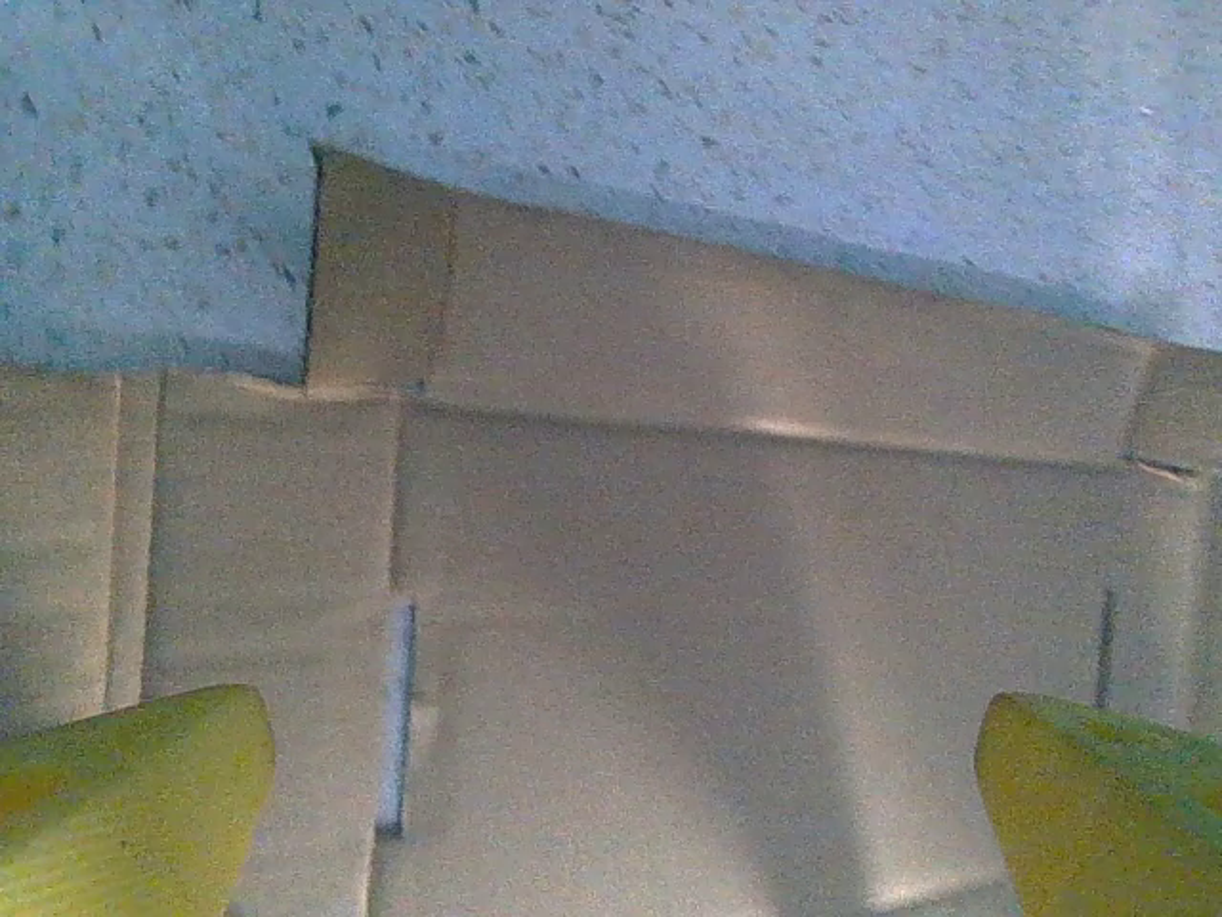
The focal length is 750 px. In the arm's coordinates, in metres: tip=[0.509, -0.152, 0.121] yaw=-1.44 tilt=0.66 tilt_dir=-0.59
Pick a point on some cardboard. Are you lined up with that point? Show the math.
Cardboard: at (728, 520)
Spot straight below the gripper: (434, 597)
Gap right in the image ≈ 0.086 m
Gap up in the image ≈ 0.017 m
Image right, in the arm's axes = (cos(yaw), sin(yaw)) = (cos(-1.44), sin(-1.44)) = (0.130, -0.991)
Image up, in the arm's axes = (-sin(yaw), cos(yaw)) = (0.991, 0.130)
Move = gap right × image right + gap up × image up = 0.086 × (0.130, -0.991) + 0.017 × (0.991, 0.130) = (0.028, -0.083) m
New position = tip + move = (0.509, -0.152) + (0.028, -0.083) = (0.537, -0.235) m
Distance to move = √(0.028² + (-0.083)²) = 0.088 m
Lined up (within 0.02 m)? 0.088 ≥ 0.02, so no
